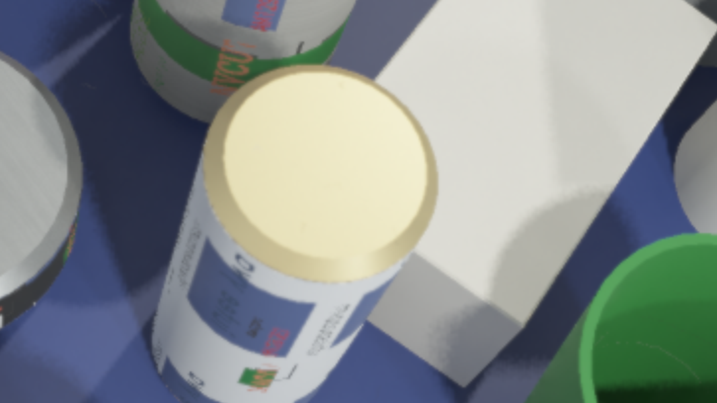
[request] distance from camera to the spot at column 609, row 137? [mm]
[reply] around 441 mm
[request] checking depth order, the spot at column 366, row 95 or the box at column 526, row 123 nearer the camera?
[reply] the spot at column 366, row 95
[request] The spot at column 648, row 182 farther than the spot at column 271, row 240 by? [mm]
[reply] around 182 mm
[request] What is the distance between the camera and the spot at column 307, row 271? [mm]
[reply] around 329 mm
[request] Report the depth difference of the spot at column 597, row 74 with respect to the spot at column 315, row 245. [mm]
[reply] around 120 mm
[request] need distance the spot at column 307, row 271 to the box at column 526, row 123
[mm]
[reply] around 129 mm
